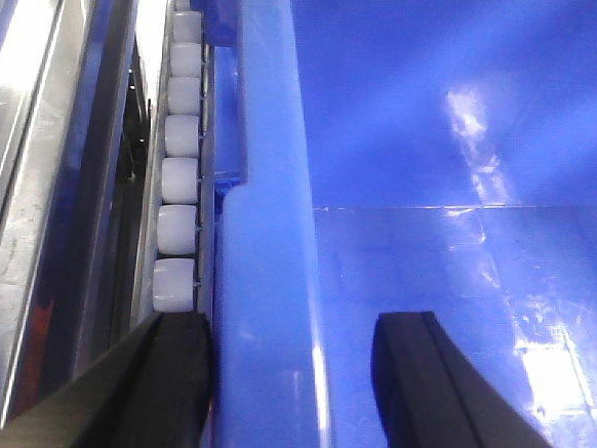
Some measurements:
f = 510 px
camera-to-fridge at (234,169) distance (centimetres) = Not in view.
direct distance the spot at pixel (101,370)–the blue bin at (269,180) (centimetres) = 5.3
